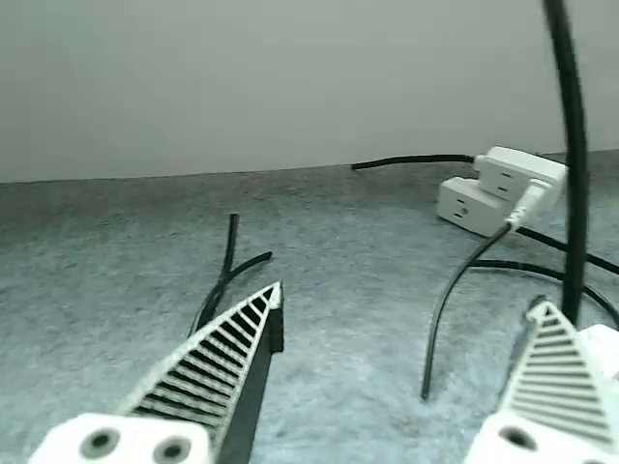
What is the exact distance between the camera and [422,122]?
0.428 metres

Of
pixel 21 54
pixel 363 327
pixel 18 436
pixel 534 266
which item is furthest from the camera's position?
pixel 21 54

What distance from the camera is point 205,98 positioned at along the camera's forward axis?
39.6cm

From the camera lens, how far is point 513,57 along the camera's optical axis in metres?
0.405

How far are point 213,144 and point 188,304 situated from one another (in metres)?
0.204

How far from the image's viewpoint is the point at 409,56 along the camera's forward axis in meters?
0.396

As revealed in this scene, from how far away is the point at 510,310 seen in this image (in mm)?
253

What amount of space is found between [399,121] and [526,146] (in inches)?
5.47

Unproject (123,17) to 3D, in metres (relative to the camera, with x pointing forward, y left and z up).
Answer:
(0.357, 0.152, 0.174)

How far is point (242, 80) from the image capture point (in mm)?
392

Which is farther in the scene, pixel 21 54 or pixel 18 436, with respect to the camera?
pixel 21 54

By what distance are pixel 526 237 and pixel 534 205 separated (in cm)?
6.2

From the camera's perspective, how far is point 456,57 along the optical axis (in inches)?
15.77

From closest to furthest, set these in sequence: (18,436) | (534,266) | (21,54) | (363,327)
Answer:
1. (18,436)
2. (363,327)
3. (534,266)
4. (21,54)

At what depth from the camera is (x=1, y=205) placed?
1.274 ft

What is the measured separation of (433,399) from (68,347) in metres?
0.187

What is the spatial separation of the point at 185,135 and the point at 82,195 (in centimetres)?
10.9

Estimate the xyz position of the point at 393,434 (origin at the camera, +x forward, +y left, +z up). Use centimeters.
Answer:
(18.3, -3.5, -8.5)

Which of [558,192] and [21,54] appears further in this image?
[21,54]

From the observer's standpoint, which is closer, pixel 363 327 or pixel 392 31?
pixel 363 327

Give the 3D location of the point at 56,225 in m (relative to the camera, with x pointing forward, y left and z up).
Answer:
(0.354, 0.205, 0.005)

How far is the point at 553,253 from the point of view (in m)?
0.304

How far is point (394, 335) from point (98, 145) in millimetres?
327
